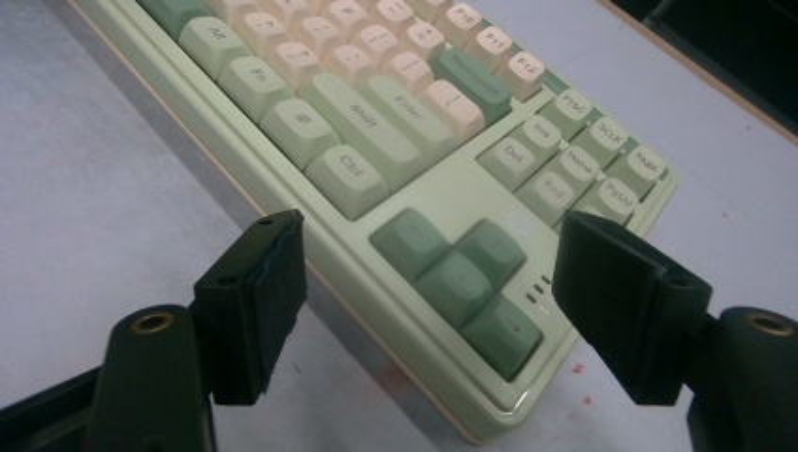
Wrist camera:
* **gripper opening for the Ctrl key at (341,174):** 2.2 centimetres.
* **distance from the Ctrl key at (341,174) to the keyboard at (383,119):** 3.0 centimetres.
